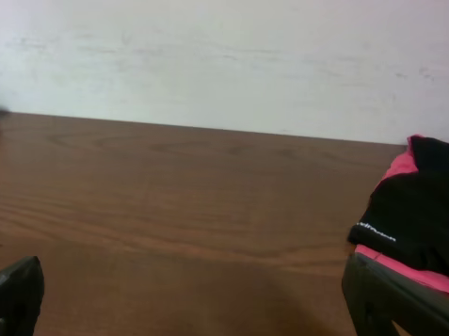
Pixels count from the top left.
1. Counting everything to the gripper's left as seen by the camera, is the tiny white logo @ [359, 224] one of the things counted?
no
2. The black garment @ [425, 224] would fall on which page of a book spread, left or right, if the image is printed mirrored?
left
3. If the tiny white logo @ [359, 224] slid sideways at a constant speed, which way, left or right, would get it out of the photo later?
left
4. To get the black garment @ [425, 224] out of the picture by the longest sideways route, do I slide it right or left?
left
